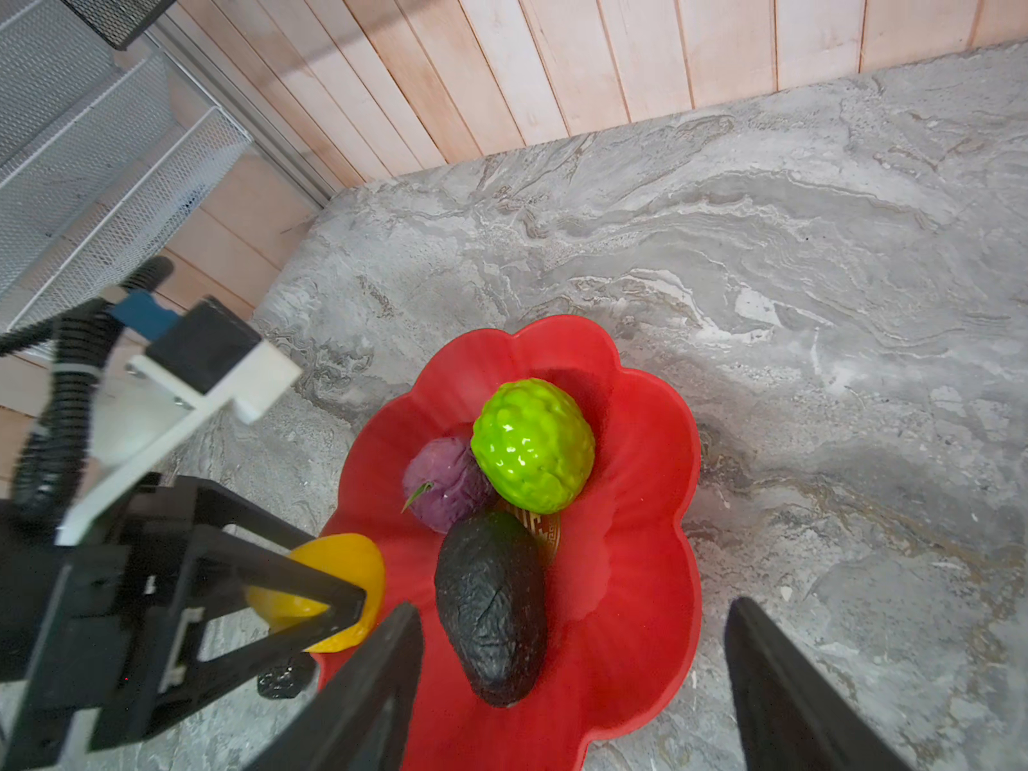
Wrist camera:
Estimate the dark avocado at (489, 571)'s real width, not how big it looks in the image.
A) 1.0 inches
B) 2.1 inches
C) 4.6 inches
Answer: B)
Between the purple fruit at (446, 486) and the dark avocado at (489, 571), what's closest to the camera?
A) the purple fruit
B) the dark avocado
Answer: B)
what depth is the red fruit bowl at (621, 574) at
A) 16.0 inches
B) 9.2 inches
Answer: B)
